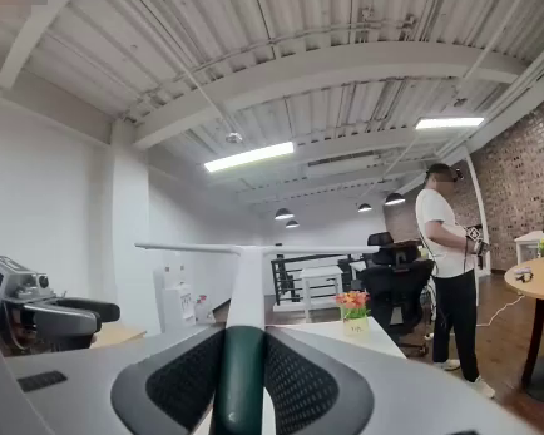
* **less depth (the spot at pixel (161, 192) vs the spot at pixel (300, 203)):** The spot at pixel (161, 192)
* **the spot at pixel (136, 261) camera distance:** 5.4 ft
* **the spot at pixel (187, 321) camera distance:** 6.4 ft
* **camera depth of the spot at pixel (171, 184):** 8.8 ft
